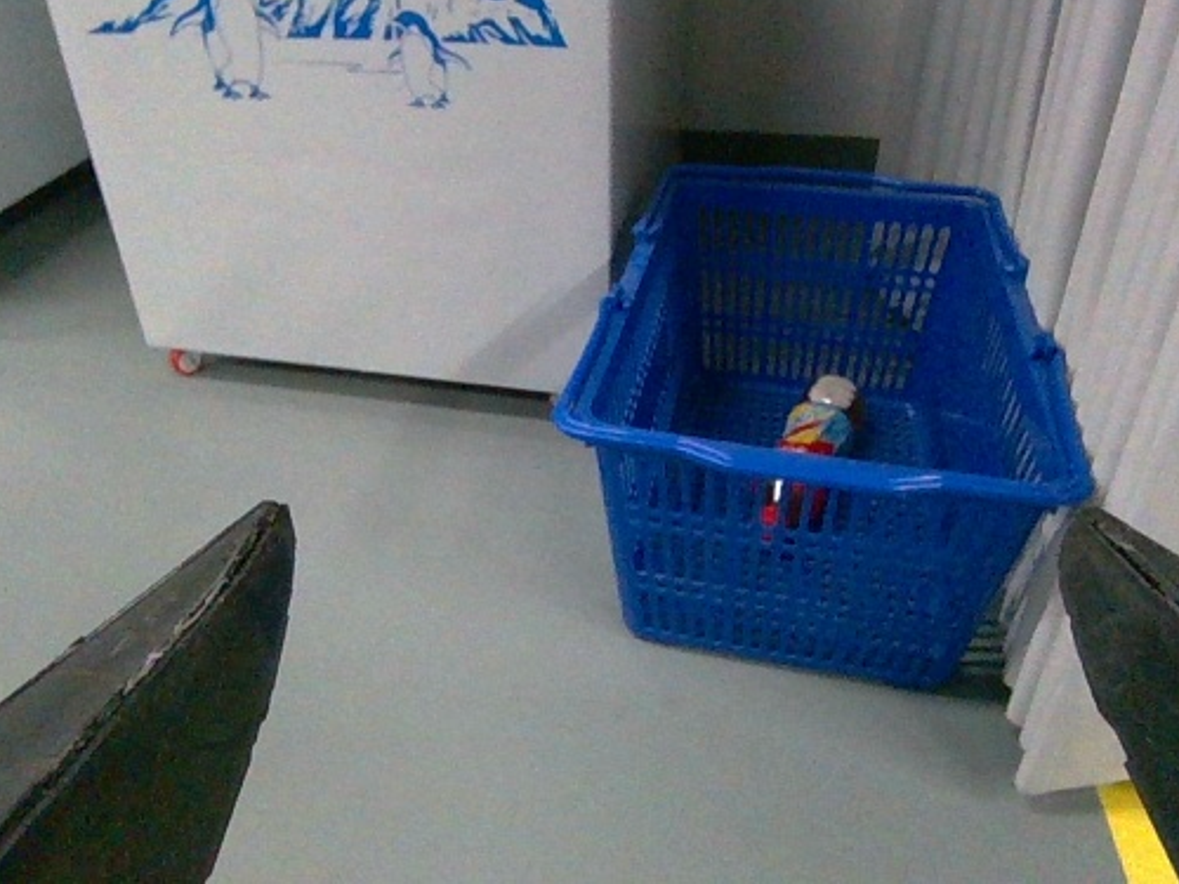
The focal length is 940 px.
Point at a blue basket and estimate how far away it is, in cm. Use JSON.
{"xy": [772, 281], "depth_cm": 96.3}
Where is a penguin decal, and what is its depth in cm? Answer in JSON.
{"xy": [232, 22], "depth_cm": 77.9}
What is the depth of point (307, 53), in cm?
78.1
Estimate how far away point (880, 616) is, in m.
0.671
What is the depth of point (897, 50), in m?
1.184
